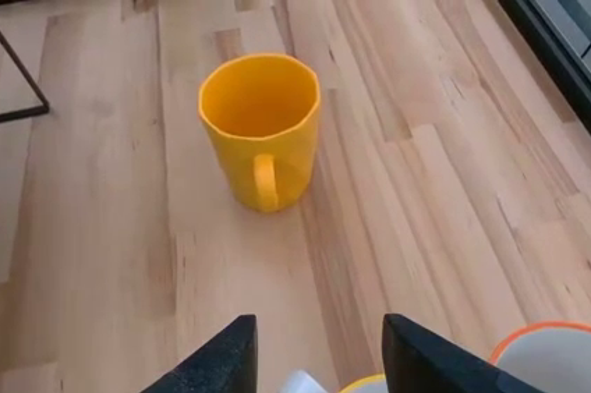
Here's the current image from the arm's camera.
Measured from the camera, the yellow dotted mug near column 259, row 92 is 36.1cm away.
At full length, the yellow dotted mug near column 259, row 92 measures close to 12.0cm.
In reality, the yellow dotted mug near column 259, row 92 is 7.8cm wide.
In this image, the depth of the orange-rimmed white mug near column 566, row 357 is roughly 22.6cm.
